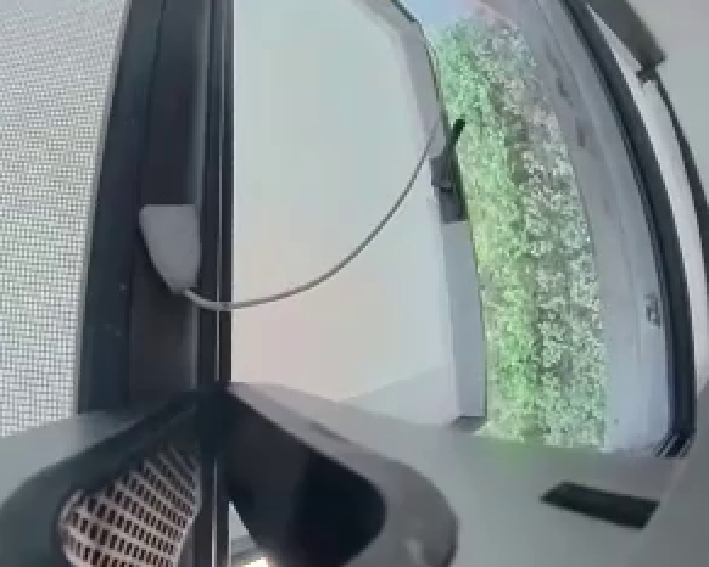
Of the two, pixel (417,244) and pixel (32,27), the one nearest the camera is pixel (32,27).
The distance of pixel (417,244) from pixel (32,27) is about 559 mm.
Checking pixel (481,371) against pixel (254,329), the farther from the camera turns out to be pixel (481,371).
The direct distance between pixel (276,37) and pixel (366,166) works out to 211 mm.
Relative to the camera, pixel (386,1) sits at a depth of 635 mm.
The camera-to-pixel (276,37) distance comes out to 382 mm.
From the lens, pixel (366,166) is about 501 mm away.
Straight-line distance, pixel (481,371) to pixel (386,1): 712 mm.
